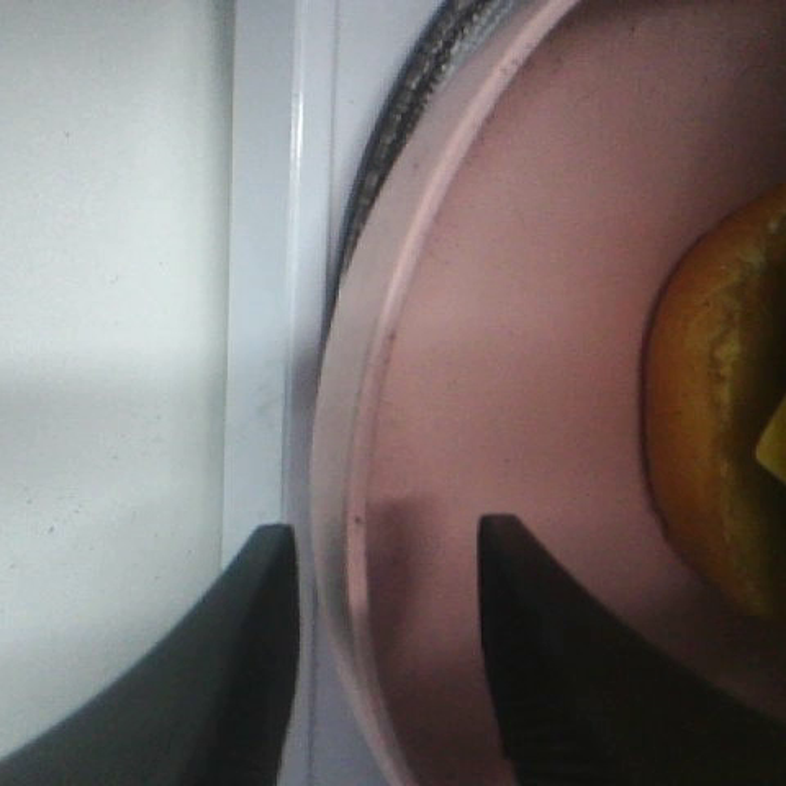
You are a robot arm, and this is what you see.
How far up or down in the gripper frame must the TCP shift to be aligned with the pink plate @ (x=603, y=130) in centimetres? A rough figure will do.
Answer:
up by 6
Is the gripper more to the left than the pink plate @ (x=603, y=130) is?
Answer:
Yes
Is the gripper going to be short of the pink plate @ (x=603, y=130) even after moving 10 cm in the direction it points?
Answer:
No
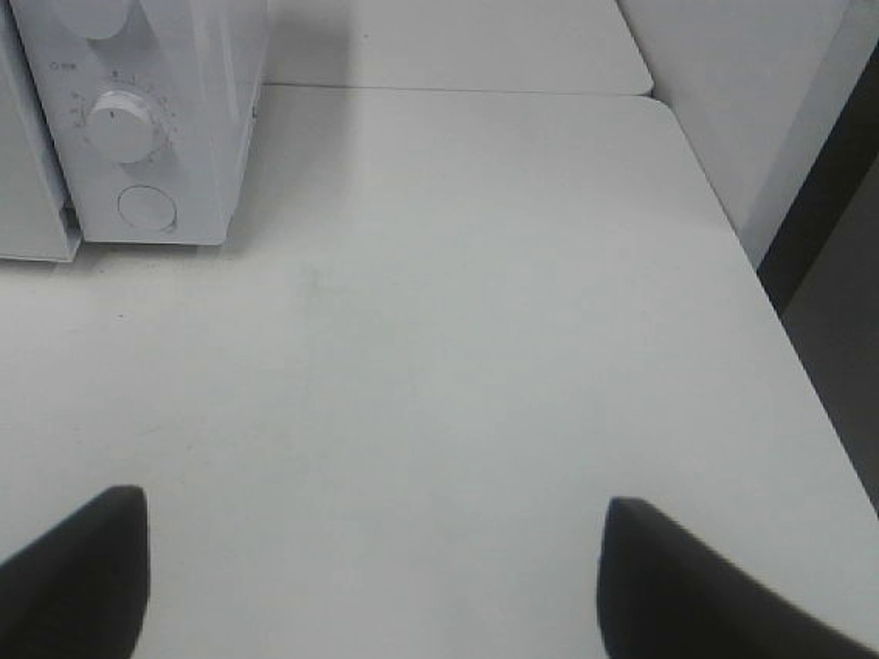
How far up or down in the gripper frame must the TCP shift to be aligned with the microwave @ (x=53, y=124) in centimetres? A rough figure will do.
Answer:
up by 4
Is the gripper more to the left than the microwave @ (x=53, y=124) is?
Answer:
No
Is the gripper going to be short of the microwave @ (x=53, y=124) even after moving 20 cm in the direction it points?
Answer:
Yes
